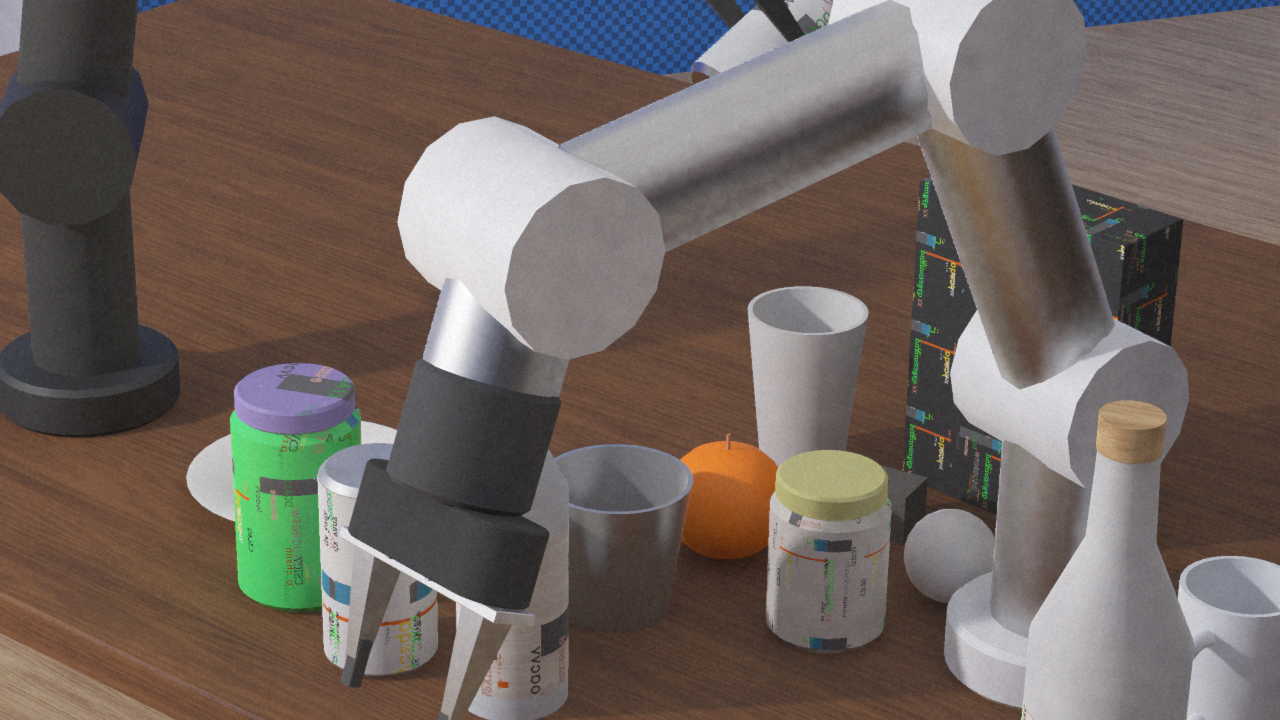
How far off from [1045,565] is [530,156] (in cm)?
43.5

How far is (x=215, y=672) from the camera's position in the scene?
164.8 cm

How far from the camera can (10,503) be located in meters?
1.83

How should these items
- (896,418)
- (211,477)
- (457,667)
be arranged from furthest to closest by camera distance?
(896,418) → (211,477) → (457,667)

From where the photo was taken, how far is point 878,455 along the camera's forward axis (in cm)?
191.3

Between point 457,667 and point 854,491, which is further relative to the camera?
point 854,491

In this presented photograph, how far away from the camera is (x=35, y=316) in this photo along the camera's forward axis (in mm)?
1922

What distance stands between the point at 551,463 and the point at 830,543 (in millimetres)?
181

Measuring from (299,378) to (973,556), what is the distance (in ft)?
1.36

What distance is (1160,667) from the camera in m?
1.30

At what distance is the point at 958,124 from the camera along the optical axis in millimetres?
1405

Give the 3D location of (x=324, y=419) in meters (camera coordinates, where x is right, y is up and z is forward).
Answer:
(-0.183, -0.035, 1.663)

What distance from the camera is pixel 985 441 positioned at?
5.986 feet

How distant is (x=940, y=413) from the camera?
1844 mm

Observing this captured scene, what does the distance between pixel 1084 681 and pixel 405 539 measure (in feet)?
1.08

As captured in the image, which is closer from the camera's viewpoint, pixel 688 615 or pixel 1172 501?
pixel 688 615

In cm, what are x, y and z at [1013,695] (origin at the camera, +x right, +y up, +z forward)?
(21.1, -18.9, 161.7)

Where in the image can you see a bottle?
(1114, 595)
